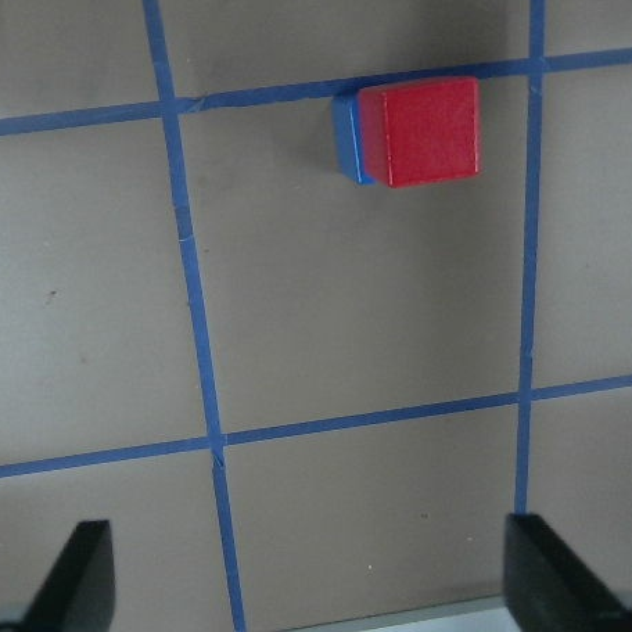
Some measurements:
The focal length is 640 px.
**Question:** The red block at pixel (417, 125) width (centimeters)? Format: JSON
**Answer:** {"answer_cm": 6.2}

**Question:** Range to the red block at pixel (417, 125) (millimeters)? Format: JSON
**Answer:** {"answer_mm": 326}

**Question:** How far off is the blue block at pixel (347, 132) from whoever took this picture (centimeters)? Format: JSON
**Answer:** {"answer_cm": 38.5}

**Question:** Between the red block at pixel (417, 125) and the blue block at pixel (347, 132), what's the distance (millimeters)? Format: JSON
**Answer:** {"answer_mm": 66}

